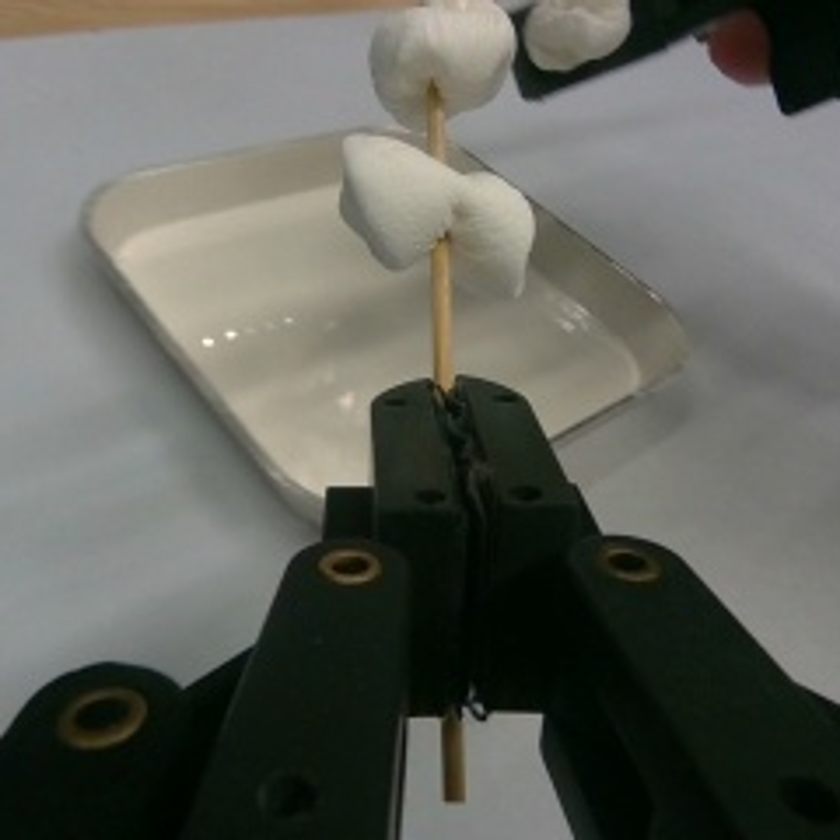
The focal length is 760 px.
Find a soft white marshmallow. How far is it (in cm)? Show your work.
Pixel: (446, 43)
Edge pixels: (372, 64), (509, 64)
Size in the image = 509 − 372 = 137 px
Real size ≈ 3.0 cm
Distance = focal length × real size ÷ size in the image = 760 × 3.0 ÷ 137 = 16.6 cm
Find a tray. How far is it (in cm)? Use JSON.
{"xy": [292, 327], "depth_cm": 23.2}
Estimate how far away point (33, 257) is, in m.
0.23
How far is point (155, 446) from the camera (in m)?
0.19
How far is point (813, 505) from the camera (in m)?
0.23
